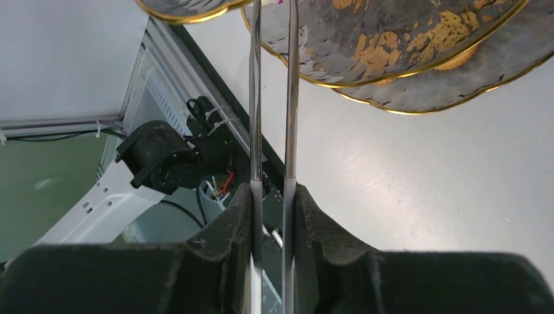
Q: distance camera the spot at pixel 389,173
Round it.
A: around 30 centimeters
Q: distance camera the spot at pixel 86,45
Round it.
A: around 51 centimeters
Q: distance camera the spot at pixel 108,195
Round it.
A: around 33 centimeters
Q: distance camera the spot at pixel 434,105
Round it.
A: around 24 centimeters
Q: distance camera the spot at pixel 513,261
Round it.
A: around 3 centimeters
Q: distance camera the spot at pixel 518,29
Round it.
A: around 21 centimeters
